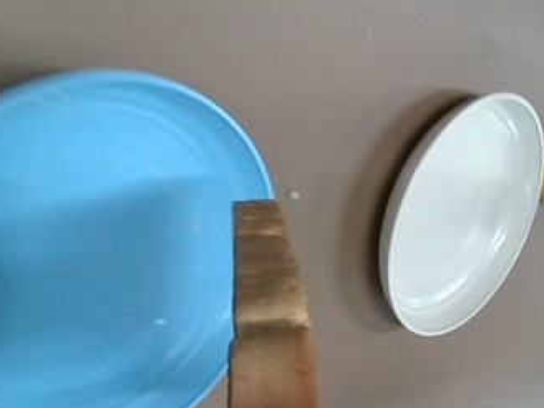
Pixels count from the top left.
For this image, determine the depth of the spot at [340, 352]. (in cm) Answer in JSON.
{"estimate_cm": 48.5}
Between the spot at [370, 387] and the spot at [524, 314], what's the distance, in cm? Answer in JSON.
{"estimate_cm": 25.4}
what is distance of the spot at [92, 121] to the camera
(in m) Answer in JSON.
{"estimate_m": 0.292}
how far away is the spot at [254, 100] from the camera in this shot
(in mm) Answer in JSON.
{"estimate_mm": 355}
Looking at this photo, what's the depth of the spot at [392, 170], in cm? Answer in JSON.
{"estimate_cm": 45.3}
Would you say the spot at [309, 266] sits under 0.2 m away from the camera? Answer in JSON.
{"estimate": false}
